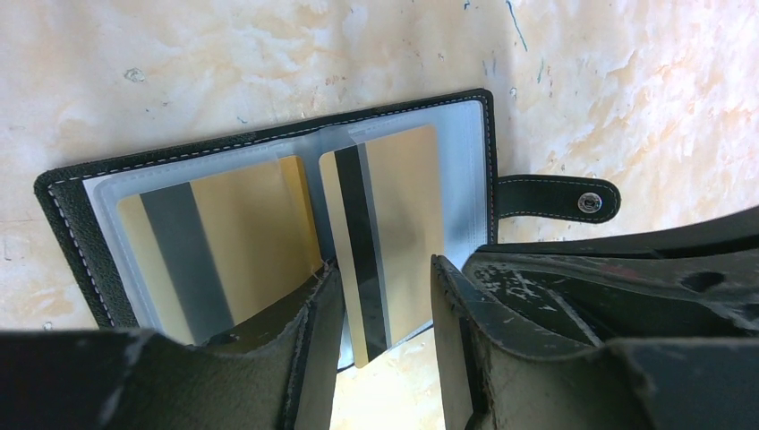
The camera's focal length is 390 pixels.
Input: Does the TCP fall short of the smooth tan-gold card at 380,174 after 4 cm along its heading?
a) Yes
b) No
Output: b) No
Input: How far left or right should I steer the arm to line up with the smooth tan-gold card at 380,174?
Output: Left: 0.2 cm
